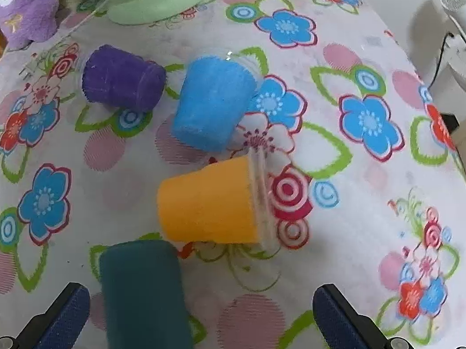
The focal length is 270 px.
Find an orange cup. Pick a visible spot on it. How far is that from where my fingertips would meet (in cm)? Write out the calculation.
Where the fingertips would meet: pixel (202, 284), depth ≈ 12.9 cm
Orange cup: pixel (210, 205), depth ≈ 18.8 cm
Ahead = object depth − fingertip depth = 18.8 − 12.9 = 5.9 cm
Right of the fingertips ≈ 0.5 cm
Down from the fingertips ≈ -3.9 cm
Straight-line distance = √(ahead² + right² + down²) = √(5.9² + 0.5² + (-3.9)²) = 7.1 cm
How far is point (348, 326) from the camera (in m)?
0.08
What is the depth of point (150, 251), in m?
0.20
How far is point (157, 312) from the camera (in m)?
0.18
